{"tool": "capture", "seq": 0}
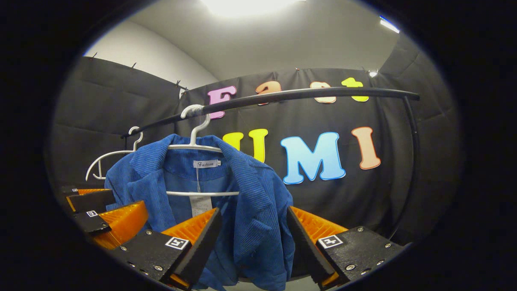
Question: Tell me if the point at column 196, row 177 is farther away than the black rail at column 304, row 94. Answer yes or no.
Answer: Yes

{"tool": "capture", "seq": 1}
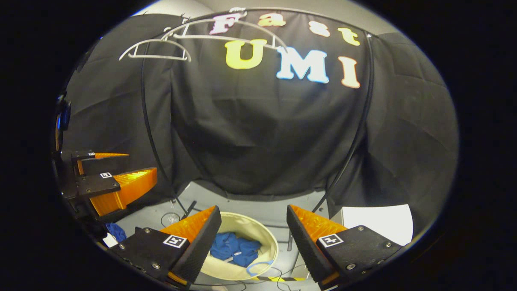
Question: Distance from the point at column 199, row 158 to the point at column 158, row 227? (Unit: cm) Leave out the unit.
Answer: 71.4

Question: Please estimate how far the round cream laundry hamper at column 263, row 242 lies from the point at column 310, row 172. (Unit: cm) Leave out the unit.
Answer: 68.7

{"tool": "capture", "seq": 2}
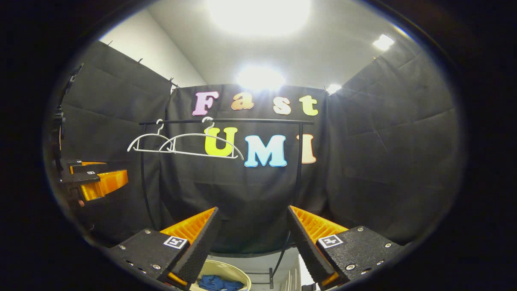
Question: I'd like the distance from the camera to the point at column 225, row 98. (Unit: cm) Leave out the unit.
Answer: 129.8

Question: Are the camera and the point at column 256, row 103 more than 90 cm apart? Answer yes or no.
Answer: Yes

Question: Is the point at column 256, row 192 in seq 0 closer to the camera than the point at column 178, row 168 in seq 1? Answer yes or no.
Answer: Yes

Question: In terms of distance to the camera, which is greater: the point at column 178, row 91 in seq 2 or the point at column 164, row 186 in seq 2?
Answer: point at column 178, row 91 in seq 2

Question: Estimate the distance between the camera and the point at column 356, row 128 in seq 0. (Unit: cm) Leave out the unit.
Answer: 68.3

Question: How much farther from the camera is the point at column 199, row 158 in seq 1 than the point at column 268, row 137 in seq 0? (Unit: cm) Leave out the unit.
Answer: 17.6

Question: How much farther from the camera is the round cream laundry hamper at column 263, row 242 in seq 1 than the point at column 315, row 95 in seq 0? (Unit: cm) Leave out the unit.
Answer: 33.0

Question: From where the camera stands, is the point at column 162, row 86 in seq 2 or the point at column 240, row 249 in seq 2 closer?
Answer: point at column 240, row 249 in seq 2

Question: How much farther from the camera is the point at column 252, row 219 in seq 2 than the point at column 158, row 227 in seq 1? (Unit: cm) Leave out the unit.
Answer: 36.0

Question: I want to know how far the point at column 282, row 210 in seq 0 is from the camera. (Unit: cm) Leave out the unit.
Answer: 24.6

